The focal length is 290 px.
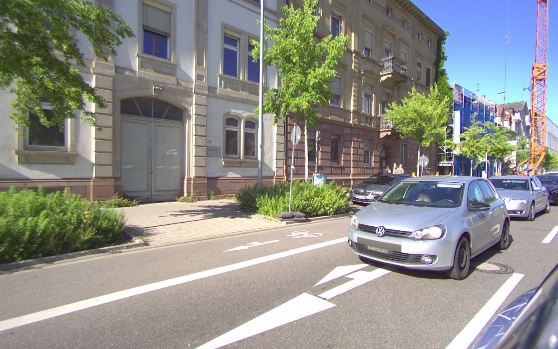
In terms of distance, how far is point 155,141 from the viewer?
38.1ft

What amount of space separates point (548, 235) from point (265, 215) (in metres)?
7.17

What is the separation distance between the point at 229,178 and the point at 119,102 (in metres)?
5.27

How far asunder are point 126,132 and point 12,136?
324 cm

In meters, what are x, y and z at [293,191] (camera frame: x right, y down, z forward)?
(0.49, 0.55, 9.60)

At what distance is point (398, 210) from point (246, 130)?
10523 millimetres

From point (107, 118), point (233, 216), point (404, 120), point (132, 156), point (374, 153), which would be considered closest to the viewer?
point (233, 216)

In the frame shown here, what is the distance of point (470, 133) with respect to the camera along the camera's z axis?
1000 inches

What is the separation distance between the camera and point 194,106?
12.1m

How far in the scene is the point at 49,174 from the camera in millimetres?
9085

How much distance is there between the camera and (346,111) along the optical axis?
63.3 feet

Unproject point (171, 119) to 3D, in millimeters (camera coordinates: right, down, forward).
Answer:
(-4498, -2214, 12018)

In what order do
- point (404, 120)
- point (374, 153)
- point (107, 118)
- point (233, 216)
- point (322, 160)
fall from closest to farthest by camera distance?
1. point (233, 216)
2. point (107, 118)
3. point (322, 160)
4. point (404, 120)
5. point (374, 153)

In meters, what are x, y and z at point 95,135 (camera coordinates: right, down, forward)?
(-6.27, -1.28, 9.78)

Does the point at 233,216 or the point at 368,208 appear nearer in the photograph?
the point at 368,208

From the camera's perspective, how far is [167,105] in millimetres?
11888

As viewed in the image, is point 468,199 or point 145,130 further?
point 145,130

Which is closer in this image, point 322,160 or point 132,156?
point 132,156

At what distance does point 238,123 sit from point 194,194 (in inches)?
155

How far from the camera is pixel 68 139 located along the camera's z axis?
9.42 metres

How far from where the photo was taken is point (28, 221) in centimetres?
471

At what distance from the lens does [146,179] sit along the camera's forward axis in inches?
450

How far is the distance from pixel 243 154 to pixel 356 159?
30.4 ft
